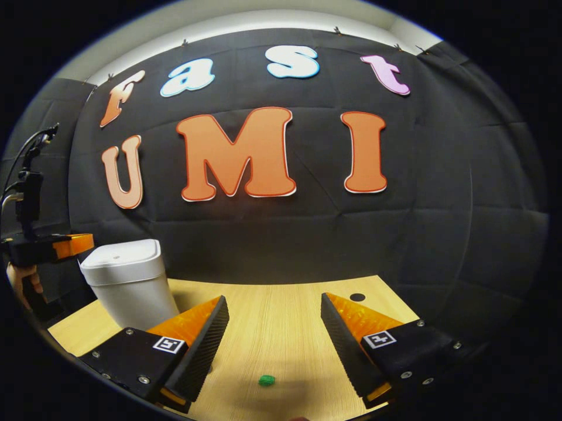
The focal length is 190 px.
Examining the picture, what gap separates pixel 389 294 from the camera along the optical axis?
1.784 feet

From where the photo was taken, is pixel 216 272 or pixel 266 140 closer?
pixel 266 140

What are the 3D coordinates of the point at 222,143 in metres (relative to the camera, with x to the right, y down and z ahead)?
(-0.187, -0.248, 0.553)

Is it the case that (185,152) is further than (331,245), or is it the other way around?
(331,245)

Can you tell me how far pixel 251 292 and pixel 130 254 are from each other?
0.467 m

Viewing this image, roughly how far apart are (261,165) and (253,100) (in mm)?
276

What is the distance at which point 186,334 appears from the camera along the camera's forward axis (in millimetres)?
77

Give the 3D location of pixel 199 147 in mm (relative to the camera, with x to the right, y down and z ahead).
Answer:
(-266, -239, 548)

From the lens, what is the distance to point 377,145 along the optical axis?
0.620 meters

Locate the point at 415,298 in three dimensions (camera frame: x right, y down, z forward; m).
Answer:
(0.714, 0.504, 0.682)

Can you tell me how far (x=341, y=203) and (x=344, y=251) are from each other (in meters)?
0.214

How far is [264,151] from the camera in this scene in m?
0.575

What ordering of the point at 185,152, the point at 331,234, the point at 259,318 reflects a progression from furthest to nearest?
the point at 331,234, the point at 185,152, the point at 259,318

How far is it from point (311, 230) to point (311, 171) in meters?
0.232

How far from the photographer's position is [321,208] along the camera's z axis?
0.641 meters

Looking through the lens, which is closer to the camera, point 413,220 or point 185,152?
point 185,152

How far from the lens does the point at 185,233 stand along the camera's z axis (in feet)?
2.058

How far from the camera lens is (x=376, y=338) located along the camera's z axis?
0.063m

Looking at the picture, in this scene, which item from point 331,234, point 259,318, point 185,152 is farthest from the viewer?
point 331,234

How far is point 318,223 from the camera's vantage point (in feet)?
2.136

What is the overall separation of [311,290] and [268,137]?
637mm

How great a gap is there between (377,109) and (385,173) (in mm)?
310

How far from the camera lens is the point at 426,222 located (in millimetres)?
683
